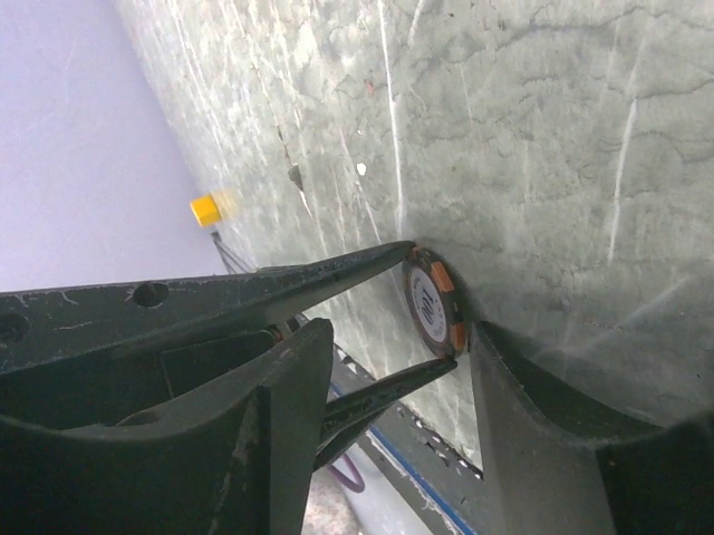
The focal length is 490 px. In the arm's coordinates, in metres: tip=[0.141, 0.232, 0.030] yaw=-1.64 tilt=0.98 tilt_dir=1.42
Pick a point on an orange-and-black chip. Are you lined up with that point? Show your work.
Orange-and-black chip: at (432, 292)
Spot straight below the gripper: (440, 305)
Gap right in the picture: about -0.006 m
Gap up in the picture: about 0.001 m
Picture right, in the arm's axes = (cos(yaw), sin(yaw)) = (cos(-1.64), sin(-1.64)) = (-0.069, -0.998)
Picture up, in the arm's axes = (-sin(yaw), cos(yaw)) = (0.998, -0.069)
Move = gap right * picture right + gap up * picture up = -0.006 * (-0.069, -0.998) + 0.001 * (0.998, -0.069) = (0.001, 0.006) m
Goal = tip + move = (0.141, 0.232) + (0.001, 0.006) = (0.142, 0.238) m
Distance to move = sqrt(0.001^2 + 0.006^2) = 0.006 m
Lined up (within 0.02 m)? 0.006 < 0.02, so yes
